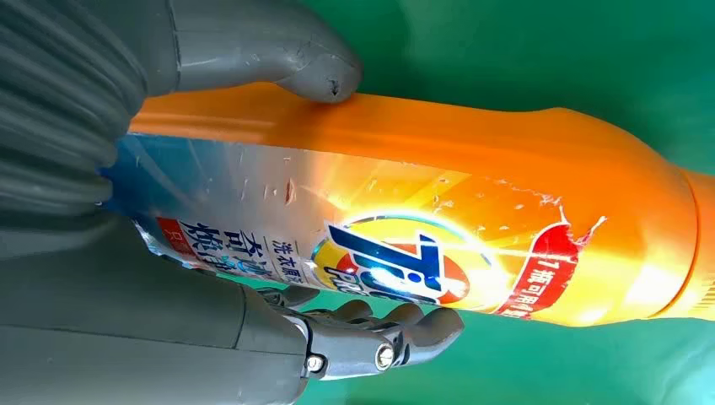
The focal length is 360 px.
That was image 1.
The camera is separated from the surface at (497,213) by 10.6 centimeters.
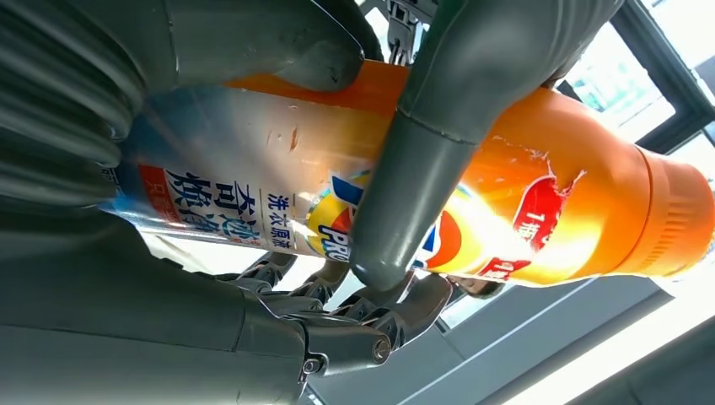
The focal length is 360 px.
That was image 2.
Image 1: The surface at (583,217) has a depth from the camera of 10.4 centimeters.
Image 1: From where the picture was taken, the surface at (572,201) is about 10.4 centimeters away.
